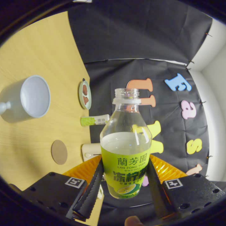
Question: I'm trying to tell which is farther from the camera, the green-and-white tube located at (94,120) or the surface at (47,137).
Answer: The green-and-white tube located at (94,120) is farther.

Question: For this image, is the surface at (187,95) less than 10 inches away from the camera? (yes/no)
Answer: no

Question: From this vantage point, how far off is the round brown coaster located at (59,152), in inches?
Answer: 12.5 inches.

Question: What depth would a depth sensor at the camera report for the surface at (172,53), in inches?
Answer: About 32.7 inches.

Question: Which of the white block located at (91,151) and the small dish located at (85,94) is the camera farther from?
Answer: My answer is the small dish.

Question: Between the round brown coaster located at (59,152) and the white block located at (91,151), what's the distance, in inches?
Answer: I get 8.6 inches.

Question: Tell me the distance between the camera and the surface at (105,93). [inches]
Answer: 34.1 inches, roughly.

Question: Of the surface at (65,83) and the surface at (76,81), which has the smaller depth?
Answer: It looks like the surface at (65,83) is nearer.

